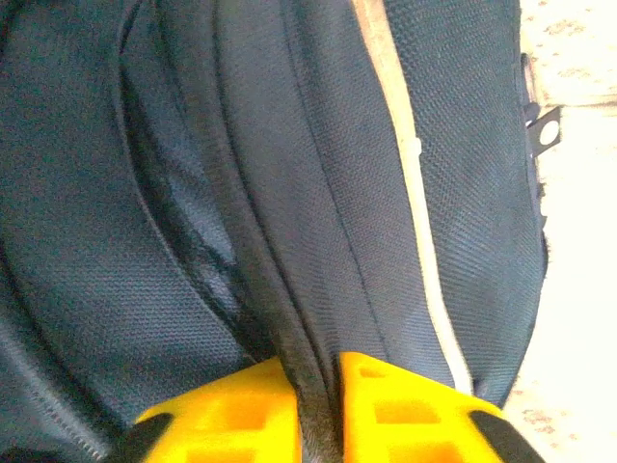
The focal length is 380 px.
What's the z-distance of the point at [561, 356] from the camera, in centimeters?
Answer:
roughly 60.5 cm
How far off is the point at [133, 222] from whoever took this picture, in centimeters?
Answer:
roughly 9.2 cm
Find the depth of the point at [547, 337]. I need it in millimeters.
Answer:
roughly 622 mm
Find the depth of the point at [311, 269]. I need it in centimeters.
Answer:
roughly 8.3 cm
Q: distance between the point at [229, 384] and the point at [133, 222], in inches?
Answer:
roughly 1.8 in
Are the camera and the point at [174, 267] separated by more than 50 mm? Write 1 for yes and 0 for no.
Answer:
1
